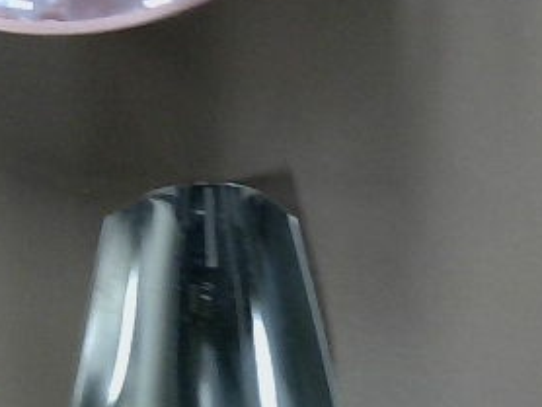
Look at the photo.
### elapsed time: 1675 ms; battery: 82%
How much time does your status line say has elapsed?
1675 ms

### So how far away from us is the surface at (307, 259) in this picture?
32.4 centimeters

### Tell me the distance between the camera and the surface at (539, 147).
33.1 centimeters

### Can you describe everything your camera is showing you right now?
A shiny, silvery metal piece with a curved front edge reaches up from the bottom of the view, over a plain grey-brown surface. At the top left, the rounded edge of something pink with a glossy inside is partly in view. The rest of the surface looks empty.

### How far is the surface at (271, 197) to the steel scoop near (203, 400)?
7.9 centimeters

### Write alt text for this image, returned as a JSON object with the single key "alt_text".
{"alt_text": "A shiny metal scoop-like piece over a plain grey-brown surface, with the edge of a rounded pink object at the top left."}

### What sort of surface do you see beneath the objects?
A plain, grey-brown flat surface

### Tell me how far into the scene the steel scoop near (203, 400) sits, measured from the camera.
30.6 centimeters

